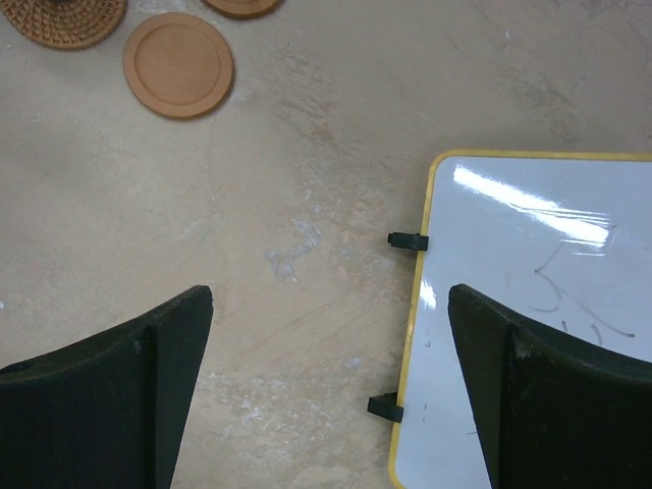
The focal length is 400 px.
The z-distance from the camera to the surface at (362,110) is thirty-seven centimetres.
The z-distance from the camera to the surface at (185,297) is thirteen centimetres.
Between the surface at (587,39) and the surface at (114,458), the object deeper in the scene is the surface at (587,39).
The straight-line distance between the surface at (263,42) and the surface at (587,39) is thirty-three centimetres.
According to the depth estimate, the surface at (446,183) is thirty-four centimetres from the camera.
